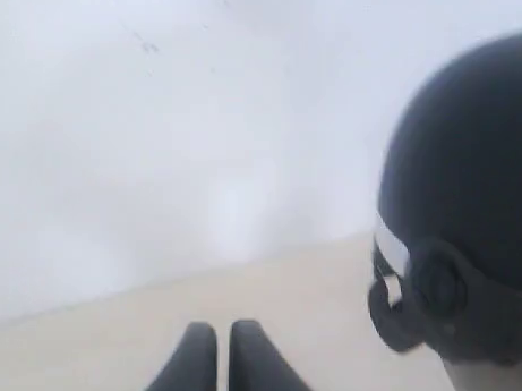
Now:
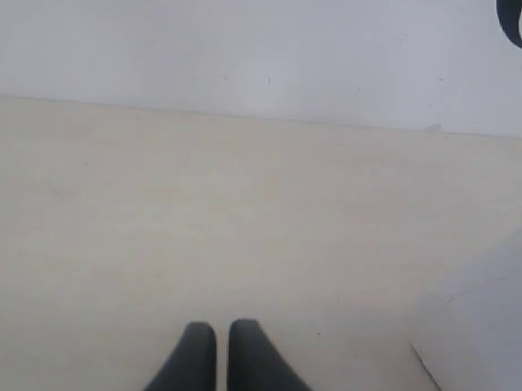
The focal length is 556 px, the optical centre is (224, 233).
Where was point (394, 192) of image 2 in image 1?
[353, 334]
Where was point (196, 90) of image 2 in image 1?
[178, 266]
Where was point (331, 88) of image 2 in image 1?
[284, 230]
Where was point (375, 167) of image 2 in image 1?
[335, 305]
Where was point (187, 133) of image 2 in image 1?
[182, 319]
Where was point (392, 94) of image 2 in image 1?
[334, 218]
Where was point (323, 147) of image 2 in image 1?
[291, 295]
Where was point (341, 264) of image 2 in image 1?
out of view
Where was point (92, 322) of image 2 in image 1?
out of view
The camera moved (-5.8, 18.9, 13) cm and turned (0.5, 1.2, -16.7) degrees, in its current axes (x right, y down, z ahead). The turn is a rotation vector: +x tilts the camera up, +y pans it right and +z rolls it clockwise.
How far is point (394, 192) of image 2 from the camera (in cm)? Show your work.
In image 1: (353, 334)
Lens distortion: small
With the camera's turn undone = (353, 334) rotated by (-0.5, -1.2, 16.7) degrees = (306, 370)
Disparity in y = 370 - 192 = 178 px
Pixels from centre = 370 - 233 = 137 px
Depth = (focal length · move down - pixels from centre · move ahead) / disparity = (556 · 18.9 - 137 · 13) / 178 = (10508.4 - 1781) / 178 = 8727.4 / 178 = 49.0 cm
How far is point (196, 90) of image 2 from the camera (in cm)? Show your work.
In image 1: (178, 266)
Lens distortion: small
With the camera's turn undone = (178, 266) rotated by (-0.5, -1.2, 16.7) degrees = (158, 255)
Disparity in y = 255 - 90 = 165 px
Pixels from centre = 255 - 233 = 22 px
Depth = (focal length · move down - pixels from centre · move ahead) / disparity = (556 · 18.9 - 22 · 13) / 165 = (10508.4 - 286) / 165 = 10222.4 / 165 = 62.0 cm
